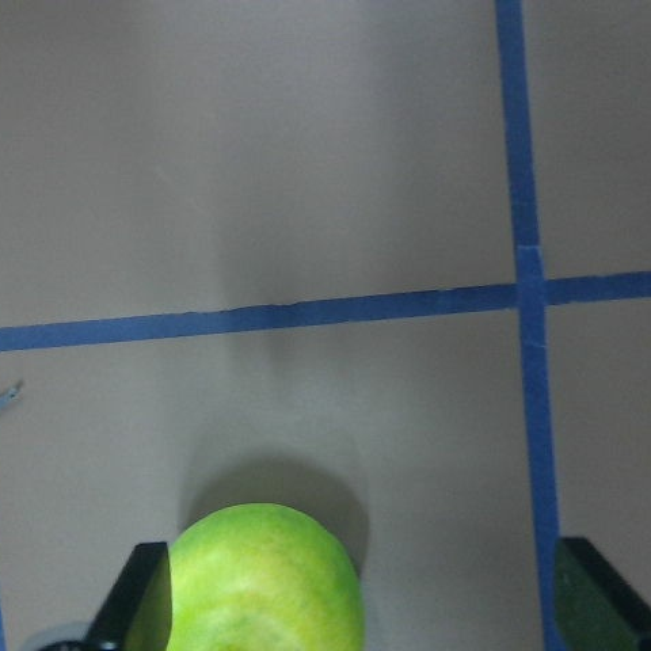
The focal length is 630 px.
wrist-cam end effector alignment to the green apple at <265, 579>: Left by 2.7 cm; down by 2.7 cm.
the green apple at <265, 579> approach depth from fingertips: 3.6 cm.
